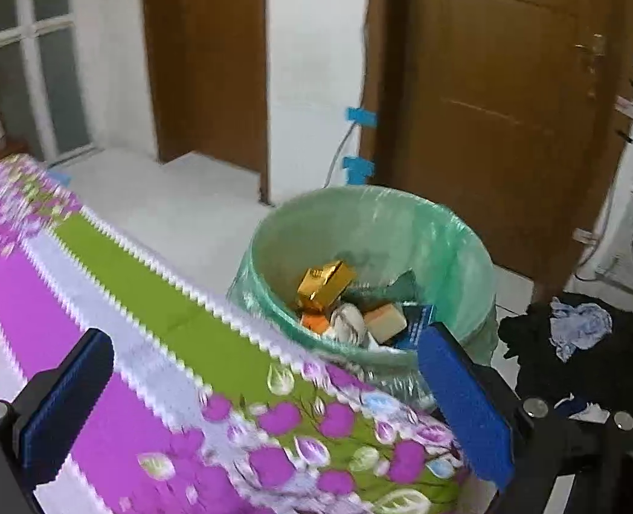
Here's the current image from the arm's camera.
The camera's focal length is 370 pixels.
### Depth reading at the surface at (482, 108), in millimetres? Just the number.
1248

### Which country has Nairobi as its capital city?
Nairobi is the capital of Kenya.

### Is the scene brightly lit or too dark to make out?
Brightly lit

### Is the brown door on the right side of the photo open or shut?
Shut

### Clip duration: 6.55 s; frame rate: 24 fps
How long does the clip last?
The clip lasts 6.55 s.

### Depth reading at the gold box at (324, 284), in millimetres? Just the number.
385

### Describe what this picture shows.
A gripper's two blue-padded fingers frame a colourful floral fabric and a round bin lined with a green plastic bag holding several items, with brown doors and a pile of dark cloth behind.

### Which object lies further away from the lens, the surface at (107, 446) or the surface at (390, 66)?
surface at (390, 66)

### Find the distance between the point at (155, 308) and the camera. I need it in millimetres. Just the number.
253

